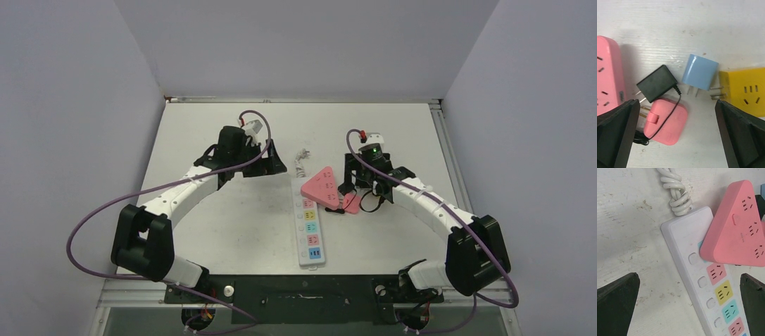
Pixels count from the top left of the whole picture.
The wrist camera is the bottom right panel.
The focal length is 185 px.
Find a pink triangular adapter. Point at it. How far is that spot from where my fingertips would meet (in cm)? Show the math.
Where the fingertips would meet: pixel (688, 276), depth ≈ 14.9 cm
Pink triangular adapter: pixel (739, 227), depth ≈ 27.4 cm
Ahead = object depth - fingertip depth = 27.4 - 14.9 = 12.5 cm
Right of the fingertips ≈ 7.1 cm
Down from the fingertips ≈ -5.8 cm
Straight-line distance = √(ahead² + right² + down²) = √(12.5² + 7.1² + (-5.8)²) = 15.5 cm
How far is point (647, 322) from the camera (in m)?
0.276
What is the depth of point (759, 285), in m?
0.111
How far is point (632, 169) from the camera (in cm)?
23.8
